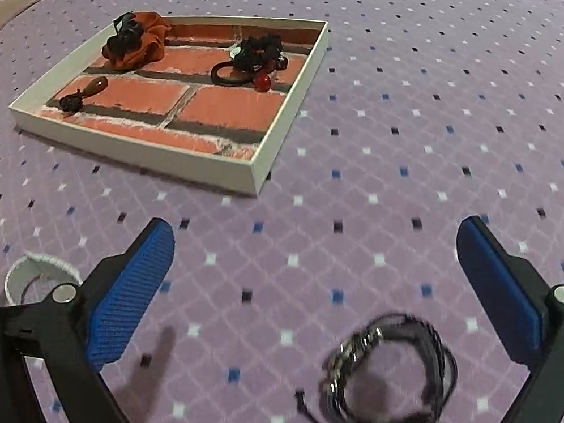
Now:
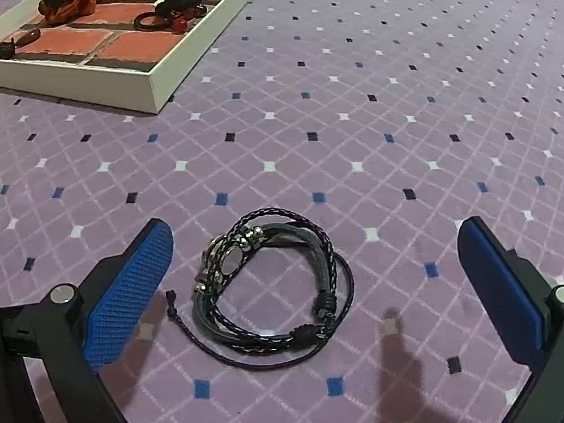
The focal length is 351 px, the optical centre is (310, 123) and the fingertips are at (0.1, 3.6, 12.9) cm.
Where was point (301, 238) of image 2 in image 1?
[415, 336]
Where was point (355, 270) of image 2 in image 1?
[458, 359]
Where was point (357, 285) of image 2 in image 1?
[459, 372]
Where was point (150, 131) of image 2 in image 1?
[254, 218]
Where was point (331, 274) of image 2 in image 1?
[440, 367]
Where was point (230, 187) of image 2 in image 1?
[345, 284]
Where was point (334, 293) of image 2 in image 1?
[442, 381]
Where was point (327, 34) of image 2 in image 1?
[413, 90]
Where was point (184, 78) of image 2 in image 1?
[279, 151]
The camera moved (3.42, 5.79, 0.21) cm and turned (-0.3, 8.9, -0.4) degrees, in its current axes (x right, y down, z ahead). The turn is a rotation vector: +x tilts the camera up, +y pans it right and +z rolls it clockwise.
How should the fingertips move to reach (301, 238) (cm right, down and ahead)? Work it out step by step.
In image 1: (415, 336)
Lens distortion: too large to triangulate
Depth ≈ 16.1 cm
Right of the camera = (x − centre x) × depth / focal length = (301 − 310) × 16.1 / 351 = -0.4 cm
Down from the camera = (y − centre y) × depth / focal length = (238 − 123) × 16.1 / 351 = 5.3 cm
From the fingertips = (right, down, depth) − fingertips = (-0.4, 5.3, 16.1) − (0.1, 3.6, 12.9) = (-0.5, 1.7, 3.2) cm
Between the fingers? no
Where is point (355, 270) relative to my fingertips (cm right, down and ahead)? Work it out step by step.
In image 1: (458, 359)
Lens distortion: too large to triangulate
Depth ≈ 15.6 cm
Right of the camera ≈ 2.1 cm
Down from the camera ≈ 7.0 cm
From the fingertips = (right, down, depth) − fingertips = (2.1, 7.0, 15.6) − (0.1, 3.6, 12.9) = (2.0, 3.4, 2.7) cm
Between the fingers? no
